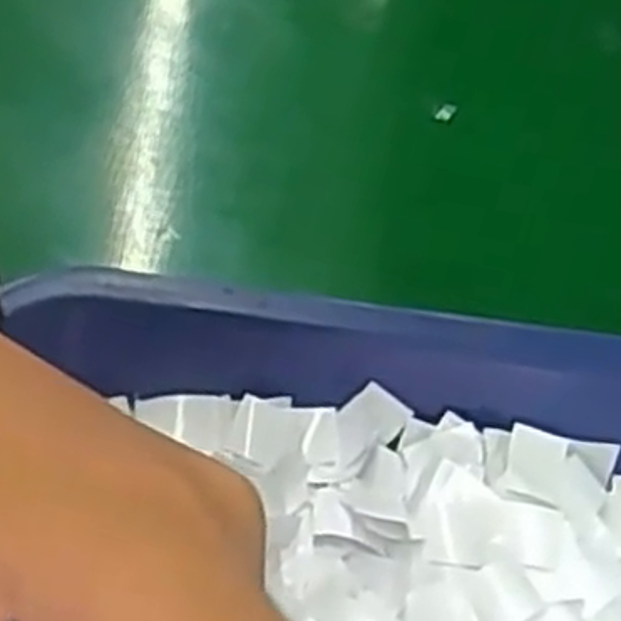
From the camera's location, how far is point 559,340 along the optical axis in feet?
0.986

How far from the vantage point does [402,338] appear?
0.294 metres

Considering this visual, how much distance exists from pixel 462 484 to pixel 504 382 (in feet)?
0.097

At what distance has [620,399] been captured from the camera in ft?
0.992

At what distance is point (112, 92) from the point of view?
1.197 feet

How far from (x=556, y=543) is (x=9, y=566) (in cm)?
17.8

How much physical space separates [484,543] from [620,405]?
0.182 ft

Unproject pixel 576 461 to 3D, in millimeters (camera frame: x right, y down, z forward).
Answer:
(71, 40, 299)

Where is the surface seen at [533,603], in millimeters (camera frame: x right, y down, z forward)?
(54, 70, 275)

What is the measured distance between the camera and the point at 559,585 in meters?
0.278

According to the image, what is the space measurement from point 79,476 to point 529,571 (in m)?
0.165

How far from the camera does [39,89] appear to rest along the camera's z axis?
37.9cm

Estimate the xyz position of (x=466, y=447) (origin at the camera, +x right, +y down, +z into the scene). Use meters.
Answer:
(0.041, 0.036, 0.295)

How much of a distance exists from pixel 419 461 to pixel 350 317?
0.137ft

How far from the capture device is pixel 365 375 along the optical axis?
29.6 cm

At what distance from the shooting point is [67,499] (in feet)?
0.458

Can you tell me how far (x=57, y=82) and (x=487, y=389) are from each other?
0.182 m

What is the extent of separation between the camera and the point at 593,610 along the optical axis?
0.277m
